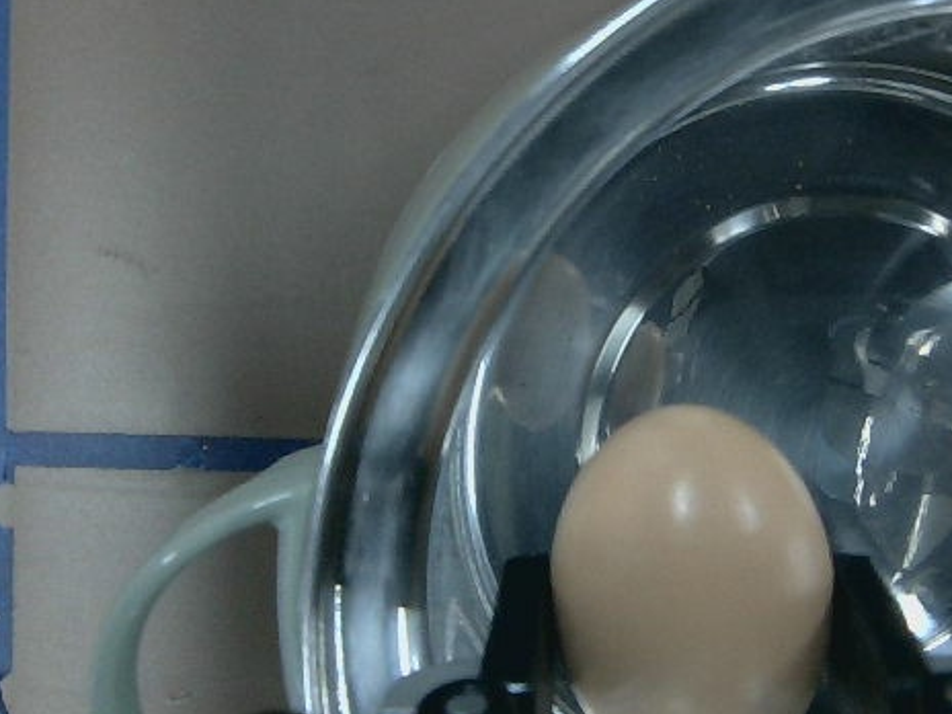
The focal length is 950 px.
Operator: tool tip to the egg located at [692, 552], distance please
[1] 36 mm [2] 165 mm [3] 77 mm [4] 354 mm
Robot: 1
